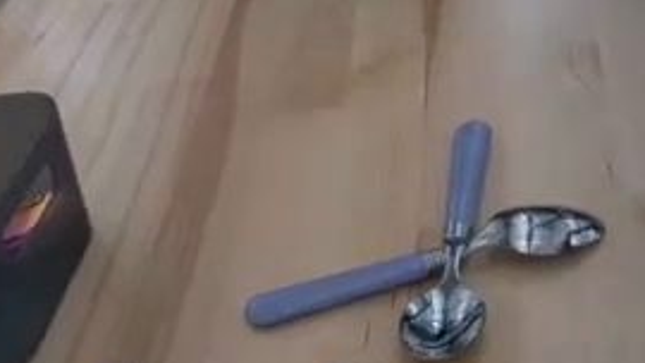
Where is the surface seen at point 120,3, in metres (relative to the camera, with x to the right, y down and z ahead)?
(-0.166, -0.146, 0.637)

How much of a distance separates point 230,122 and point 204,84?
0.050 metres

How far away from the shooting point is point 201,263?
15.68 inches

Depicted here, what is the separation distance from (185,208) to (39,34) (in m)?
0.283

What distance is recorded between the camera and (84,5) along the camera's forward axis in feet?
2.120

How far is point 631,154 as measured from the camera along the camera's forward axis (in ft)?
1.366

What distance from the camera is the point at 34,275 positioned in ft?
1.205

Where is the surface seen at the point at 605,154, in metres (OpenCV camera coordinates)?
(0.135, -0.011, 0.419)

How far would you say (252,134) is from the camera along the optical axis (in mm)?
474

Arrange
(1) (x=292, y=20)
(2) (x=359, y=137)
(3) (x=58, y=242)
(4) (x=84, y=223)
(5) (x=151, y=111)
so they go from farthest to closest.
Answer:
1. (1) (x=292, y=20)
2. (5) (x=151, y=111)
3. (2) (x=359, y=137)
4. (4) (x=84, y=223)
5. (3) (x=58, y=242)

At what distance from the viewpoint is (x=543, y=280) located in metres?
0.363

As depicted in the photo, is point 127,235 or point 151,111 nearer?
point 127,235

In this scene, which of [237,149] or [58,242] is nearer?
[58,242]

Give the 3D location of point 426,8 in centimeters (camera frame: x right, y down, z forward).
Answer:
(6.4, -11.1, 54.8)

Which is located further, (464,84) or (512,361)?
(464,84)

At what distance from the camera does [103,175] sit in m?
0.468

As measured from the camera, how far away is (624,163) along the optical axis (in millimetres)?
411

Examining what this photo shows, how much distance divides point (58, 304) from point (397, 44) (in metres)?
0.270

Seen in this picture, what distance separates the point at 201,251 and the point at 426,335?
0.436ft

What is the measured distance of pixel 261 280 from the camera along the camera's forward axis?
38.4cm

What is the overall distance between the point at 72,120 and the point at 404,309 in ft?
0.927

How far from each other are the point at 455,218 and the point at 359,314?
6.8cm

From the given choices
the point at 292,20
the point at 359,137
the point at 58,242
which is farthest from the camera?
the point at 292,20
